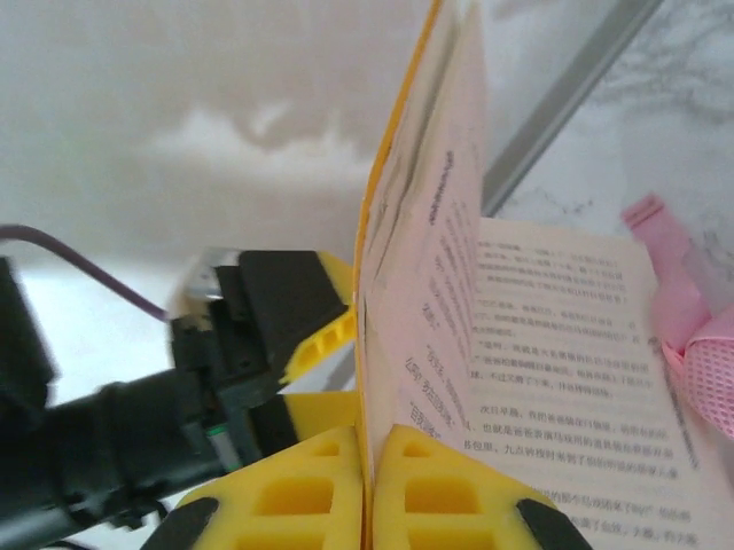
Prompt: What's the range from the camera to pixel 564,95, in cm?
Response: Maybe 42.3 cm.

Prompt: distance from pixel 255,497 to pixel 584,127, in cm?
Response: ~40.2 cm

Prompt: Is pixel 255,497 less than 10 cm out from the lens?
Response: yes

